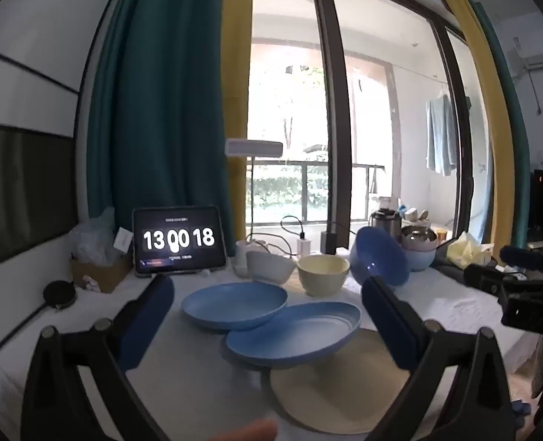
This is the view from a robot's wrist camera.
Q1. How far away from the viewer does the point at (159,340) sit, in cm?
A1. 29.3 centimeters.

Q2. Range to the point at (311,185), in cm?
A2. 227.9 centimeters.

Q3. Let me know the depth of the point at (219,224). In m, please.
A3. 0.625 meters.

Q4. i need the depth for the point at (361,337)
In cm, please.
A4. 30.0 centimeters.

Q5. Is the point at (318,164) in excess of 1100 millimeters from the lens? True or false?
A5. True.

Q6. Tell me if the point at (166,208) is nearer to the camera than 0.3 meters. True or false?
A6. False.

